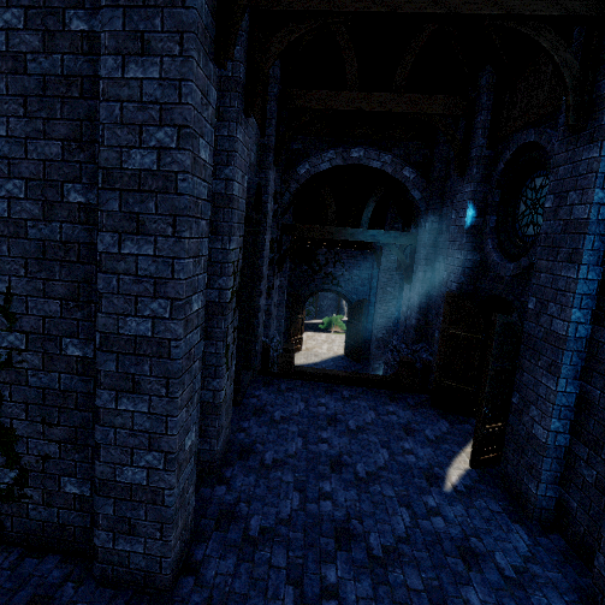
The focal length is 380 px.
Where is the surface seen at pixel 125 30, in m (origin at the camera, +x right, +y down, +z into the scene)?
(-1.48, -2.27, 2.98)

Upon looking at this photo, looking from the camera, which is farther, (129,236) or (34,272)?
(34,272)

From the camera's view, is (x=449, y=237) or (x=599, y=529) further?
(x=449, y=237)

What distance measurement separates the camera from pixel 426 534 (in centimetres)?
526

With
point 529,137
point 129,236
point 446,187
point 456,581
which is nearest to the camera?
point 129,236

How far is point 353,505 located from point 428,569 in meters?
1.18

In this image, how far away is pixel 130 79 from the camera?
10.0ft

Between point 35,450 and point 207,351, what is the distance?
2.28m

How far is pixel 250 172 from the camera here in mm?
7734

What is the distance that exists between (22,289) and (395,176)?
10.3m

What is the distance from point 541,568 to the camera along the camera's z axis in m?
4.99

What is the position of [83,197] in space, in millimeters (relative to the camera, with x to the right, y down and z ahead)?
(-2136, -1021, 3522)

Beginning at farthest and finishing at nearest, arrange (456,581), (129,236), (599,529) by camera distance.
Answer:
(599,529)
(456,581)
(129,236)

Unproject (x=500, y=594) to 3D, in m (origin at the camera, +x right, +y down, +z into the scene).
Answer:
(2.11, 3.15, 4.54)

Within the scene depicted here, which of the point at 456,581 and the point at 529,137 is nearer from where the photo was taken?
the point at 456,581

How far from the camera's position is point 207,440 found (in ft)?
18.7

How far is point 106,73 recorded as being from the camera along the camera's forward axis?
3.05 m

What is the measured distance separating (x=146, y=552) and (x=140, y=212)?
334 cm

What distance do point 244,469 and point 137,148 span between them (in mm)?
4912

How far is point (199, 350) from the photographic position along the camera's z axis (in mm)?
4116

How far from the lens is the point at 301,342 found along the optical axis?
868 inches

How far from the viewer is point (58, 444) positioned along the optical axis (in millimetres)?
3993

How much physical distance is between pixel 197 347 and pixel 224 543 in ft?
8.06
